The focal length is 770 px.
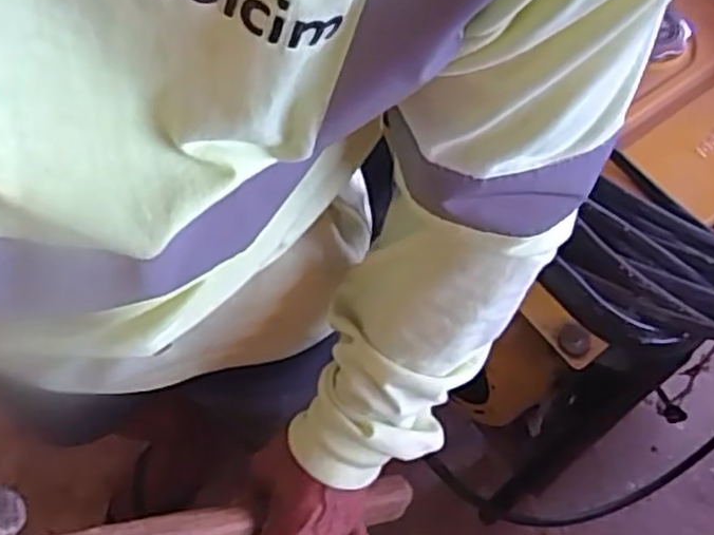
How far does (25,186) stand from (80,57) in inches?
1.93

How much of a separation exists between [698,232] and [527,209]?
388 mm

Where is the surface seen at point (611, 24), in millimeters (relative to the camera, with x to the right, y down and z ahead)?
(85, -81, 257)

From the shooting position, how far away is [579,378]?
0.840 metres

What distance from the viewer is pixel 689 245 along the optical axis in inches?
25.40

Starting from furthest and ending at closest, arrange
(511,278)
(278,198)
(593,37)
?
(511,278) > (278,198) > (593,37)

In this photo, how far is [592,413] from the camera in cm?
80.6

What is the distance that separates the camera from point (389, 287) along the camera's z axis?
445 mm

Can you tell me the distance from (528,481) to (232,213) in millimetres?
683

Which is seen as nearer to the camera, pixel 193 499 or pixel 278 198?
pixel 278 198

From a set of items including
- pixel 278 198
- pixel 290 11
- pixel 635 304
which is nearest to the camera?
pixel 290 11

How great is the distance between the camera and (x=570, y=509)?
124.7 cm

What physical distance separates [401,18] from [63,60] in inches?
4.21

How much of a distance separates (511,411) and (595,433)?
163 millimetres

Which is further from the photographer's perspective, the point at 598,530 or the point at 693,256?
the point at 598,530

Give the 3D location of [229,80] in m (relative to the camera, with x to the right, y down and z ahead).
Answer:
(-0.040, -0.059, 0.248)

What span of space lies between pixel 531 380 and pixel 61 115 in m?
0.758

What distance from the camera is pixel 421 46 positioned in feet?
0.776

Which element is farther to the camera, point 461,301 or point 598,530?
point 598,530

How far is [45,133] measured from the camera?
262 millimetres

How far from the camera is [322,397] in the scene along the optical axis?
1.640 ft

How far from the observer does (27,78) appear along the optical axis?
0.805ft

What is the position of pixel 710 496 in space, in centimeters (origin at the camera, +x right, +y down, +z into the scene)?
(56.6, 36.7, 120.2)
